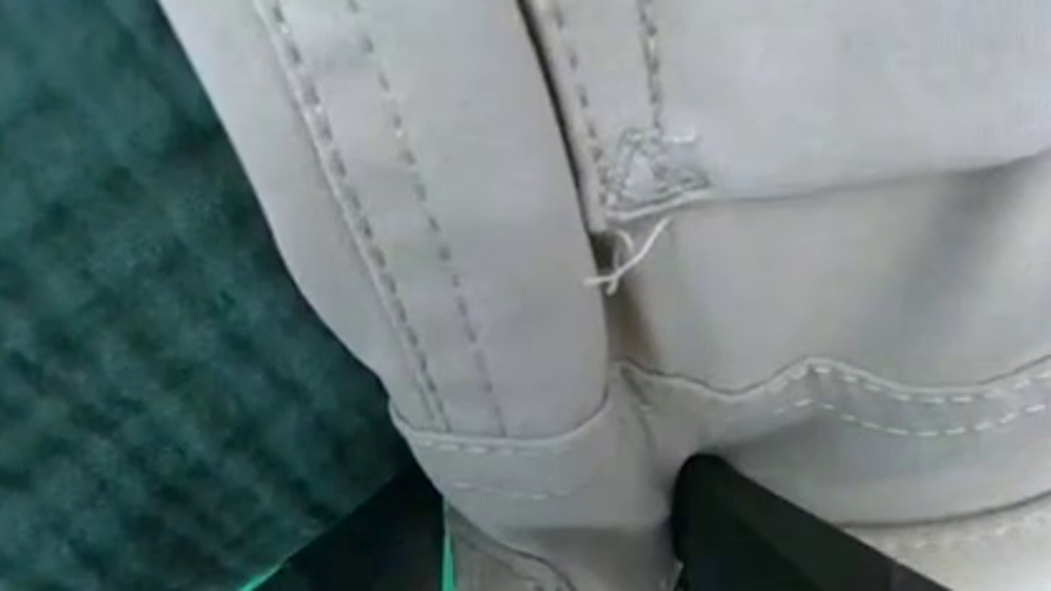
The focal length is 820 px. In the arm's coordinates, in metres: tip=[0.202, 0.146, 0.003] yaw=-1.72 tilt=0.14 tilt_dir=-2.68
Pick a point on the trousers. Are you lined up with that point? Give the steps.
Trousers: at (871, 189)
Where the gripper would land: (570, 506)
Offset right in the image ≈ 0.029 m
Offset up in the image ≈ 0.045 m
Image right, in the arm's axes = (cos(yaw), sin(yaw)) = (cos(-1.72), sin(-1.72)) = (-0.149, -0.989)
Image up, in the arm's axes = (-sin(yaw), cos(yaw)) = (0.989, -0.149)
Move = offset right * image right + offset up * image up = 0.029 * (-0.149, -0.989) + 0.045 * (0.989, -0.149) = (0.040, -0.035) m
Target = tip + move = (0.202, 0.146) + (0.040, -0.035) = (0.242, 0.111) m
Distance to move = sqrt(0.040^2 + (-0.035)^2) = 0.053 m
Lined up (within 0.02 m)? 0.053 >= 0.02, so no
